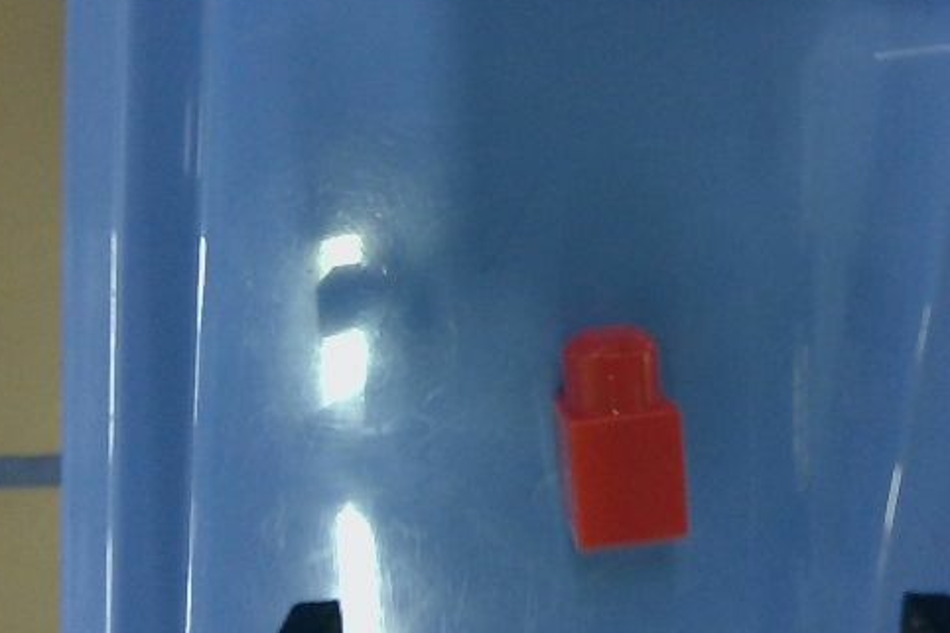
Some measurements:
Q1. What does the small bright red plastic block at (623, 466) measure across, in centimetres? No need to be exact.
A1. 3

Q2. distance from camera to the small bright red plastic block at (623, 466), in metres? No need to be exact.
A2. 0.26

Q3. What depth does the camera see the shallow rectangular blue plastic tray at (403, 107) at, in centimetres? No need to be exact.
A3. 27

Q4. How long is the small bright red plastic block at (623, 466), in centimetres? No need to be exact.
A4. 6

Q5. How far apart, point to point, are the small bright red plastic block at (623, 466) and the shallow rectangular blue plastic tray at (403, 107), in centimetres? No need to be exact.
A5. 12

